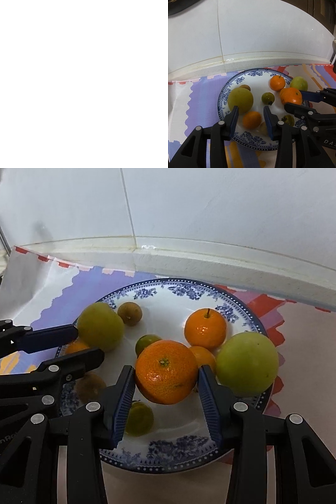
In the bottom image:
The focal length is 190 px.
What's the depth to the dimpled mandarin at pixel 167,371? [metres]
0.106 meters

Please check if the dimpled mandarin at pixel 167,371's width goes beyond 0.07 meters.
no

